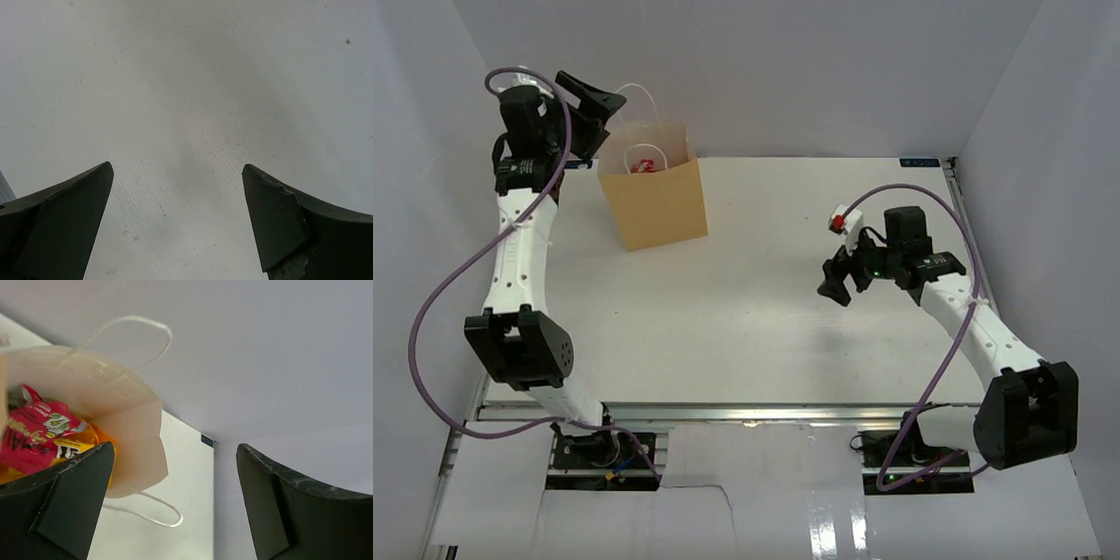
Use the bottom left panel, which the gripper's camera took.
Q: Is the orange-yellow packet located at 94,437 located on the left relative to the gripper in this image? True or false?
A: True.
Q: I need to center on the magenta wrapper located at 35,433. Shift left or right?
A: Left.
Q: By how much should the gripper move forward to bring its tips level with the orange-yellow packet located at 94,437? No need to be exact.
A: About 11 centimeters.
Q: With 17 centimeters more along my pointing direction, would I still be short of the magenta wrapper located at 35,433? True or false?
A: False.
